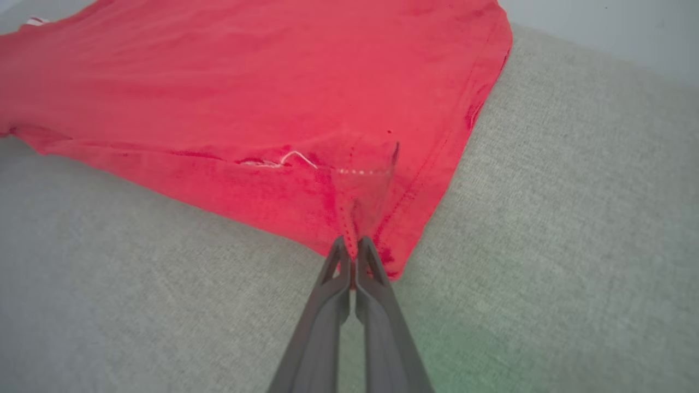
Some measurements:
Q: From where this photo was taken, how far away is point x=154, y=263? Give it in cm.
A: 14.5 cm
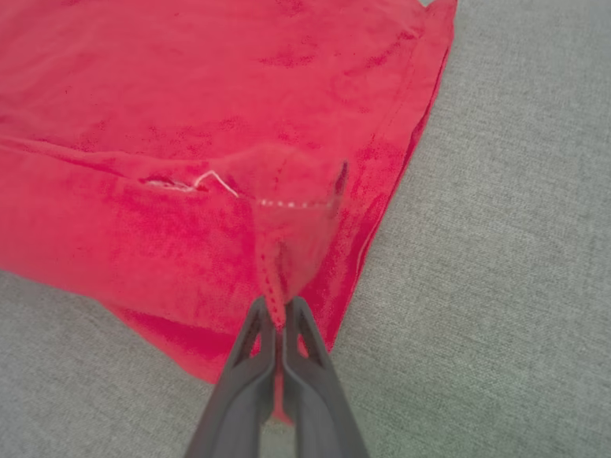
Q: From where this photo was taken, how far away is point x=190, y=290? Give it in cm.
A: 14.0 cm
